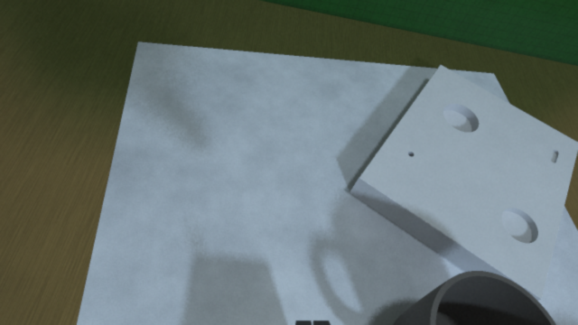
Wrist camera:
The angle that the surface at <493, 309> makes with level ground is 87 deg.
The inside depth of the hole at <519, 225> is 0.7 centimeters.
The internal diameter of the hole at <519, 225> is 3.4 centimeters.
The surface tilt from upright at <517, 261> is 90 deg.
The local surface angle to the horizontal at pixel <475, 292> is 87 deg.
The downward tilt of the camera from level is 55 deg.
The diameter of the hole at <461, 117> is 4.0 centimeters.
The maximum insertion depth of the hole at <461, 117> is 1.1 centimeters.
